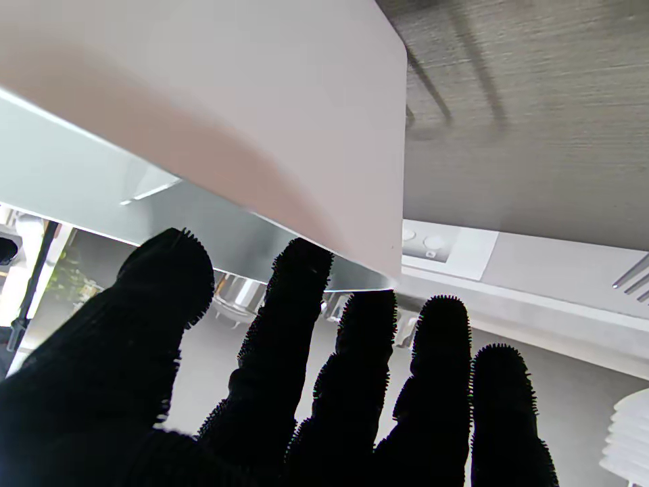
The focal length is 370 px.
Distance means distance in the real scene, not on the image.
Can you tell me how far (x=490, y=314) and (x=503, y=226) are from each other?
0.085 meters

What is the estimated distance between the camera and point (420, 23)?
15.6 centimetres

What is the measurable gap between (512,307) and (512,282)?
24mm

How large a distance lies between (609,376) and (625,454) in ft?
0.185

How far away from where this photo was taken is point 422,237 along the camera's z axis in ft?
1.400

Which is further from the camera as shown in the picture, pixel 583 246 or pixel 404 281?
pixel 404 281

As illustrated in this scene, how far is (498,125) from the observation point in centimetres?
20.6

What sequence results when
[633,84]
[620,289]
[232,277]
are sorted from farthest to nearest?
[232,277], [620,289], [633,84]

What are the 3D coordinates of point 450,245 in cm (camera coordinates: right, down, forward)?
(13.6, 0.2, 40.4)

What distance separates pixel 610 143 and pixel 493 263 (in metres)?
0.194

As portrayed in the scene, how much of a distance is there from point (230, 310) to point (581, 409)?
16.78 inches

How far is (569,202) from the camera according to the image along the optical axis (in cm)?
26.8

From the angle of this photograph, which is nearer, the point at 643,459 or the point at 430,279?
the point at 643,459

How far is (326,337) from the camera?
0.438 metres

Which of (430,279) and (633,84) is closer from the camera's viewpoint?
(633,84)

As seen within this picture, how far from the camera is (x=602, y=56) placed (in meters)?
0.143

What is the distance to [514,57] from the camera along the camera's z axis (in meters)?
0.157

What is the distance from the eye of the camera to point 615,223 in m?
0.275

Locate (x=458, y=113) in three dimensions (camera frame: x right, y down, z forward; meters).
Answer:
(0.073, -0.070, 0.207)

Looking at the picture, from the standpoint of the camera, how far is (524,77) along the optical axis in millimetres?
166

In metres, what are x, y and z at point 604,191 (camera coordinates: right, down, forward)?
(0.175, -0.032, 0.238)

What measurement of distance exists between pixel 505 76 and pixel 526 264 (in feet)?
0.768

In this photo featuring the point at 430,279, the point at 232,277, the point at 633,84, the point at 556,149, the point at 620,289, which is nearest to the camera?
the point at 633,84
